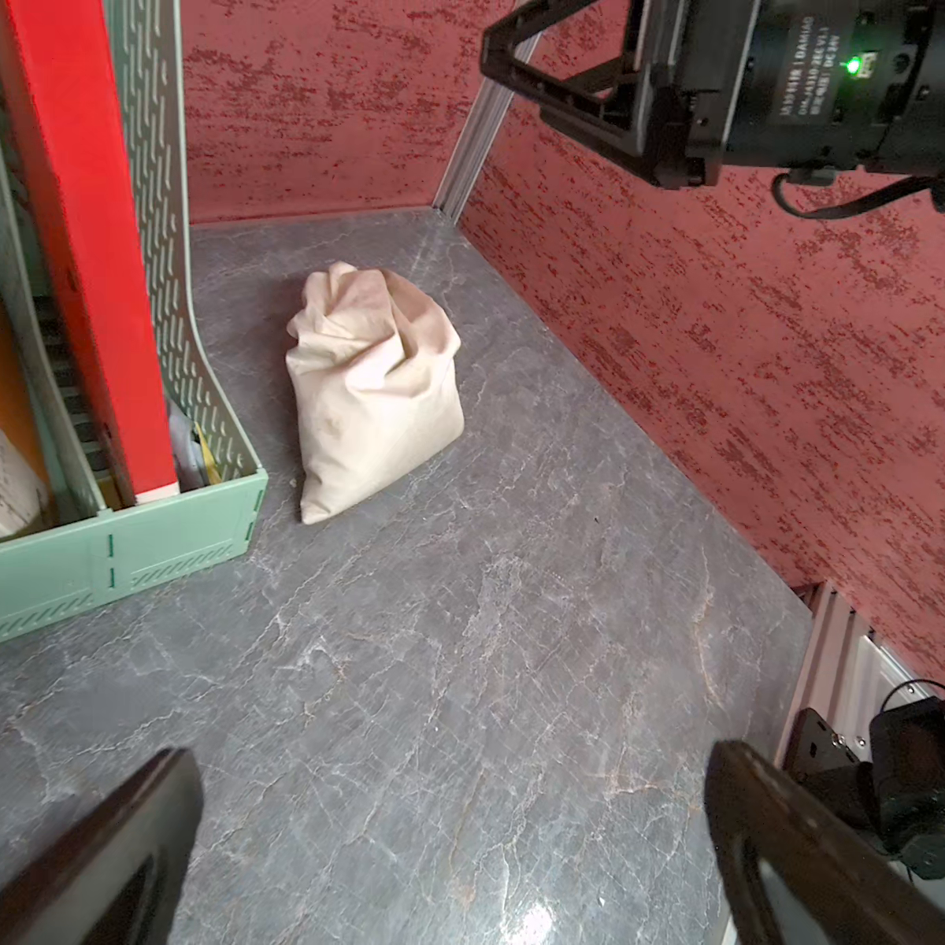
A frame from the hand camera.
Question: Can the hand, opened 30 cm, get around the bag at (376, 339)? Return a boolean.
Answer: True

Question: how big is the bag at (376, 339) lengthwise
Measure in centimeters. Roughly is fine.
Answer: 17

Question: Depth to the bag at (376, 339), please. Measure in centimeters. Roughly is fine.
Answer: 40

